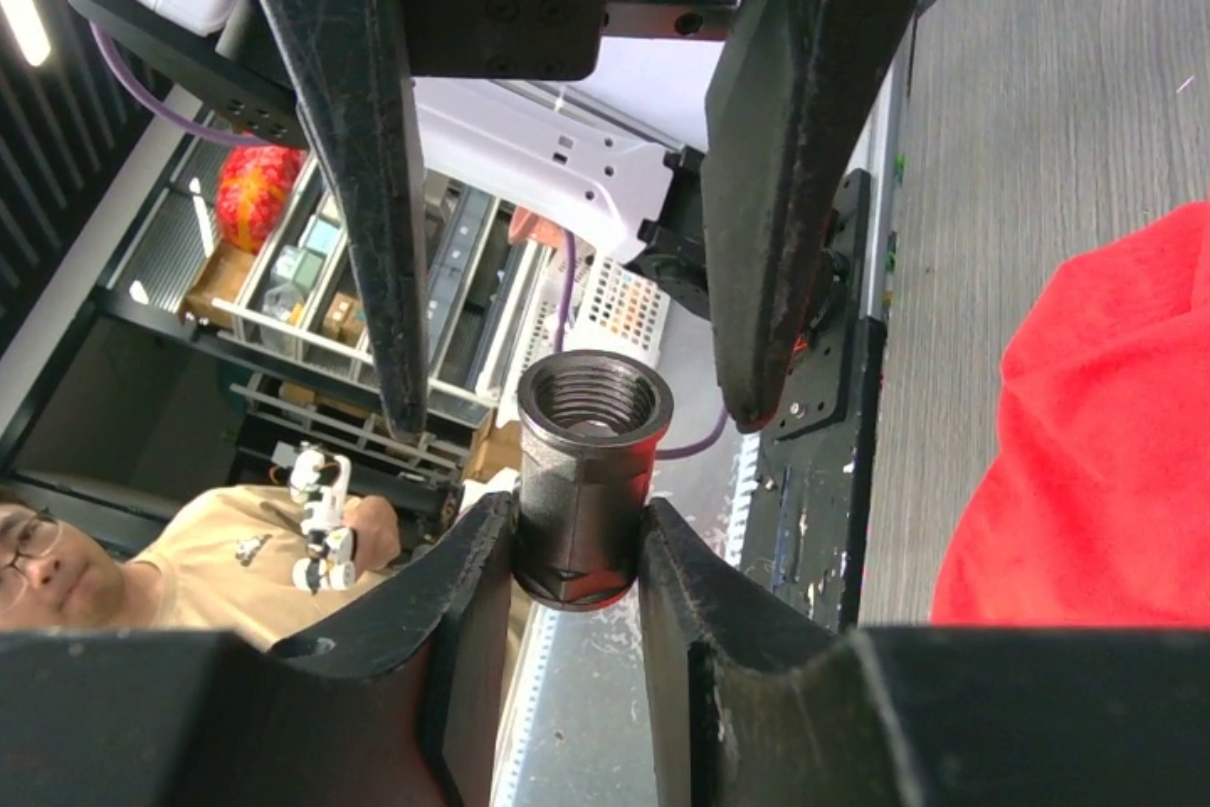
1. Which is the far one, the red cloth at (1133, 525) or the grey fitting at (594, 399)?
The more distant is the red cloth.
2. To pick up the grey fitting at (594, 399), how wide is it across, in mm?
It's about 21 mm across.
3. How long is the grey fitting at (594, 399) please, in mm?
Estimated 47 mm.
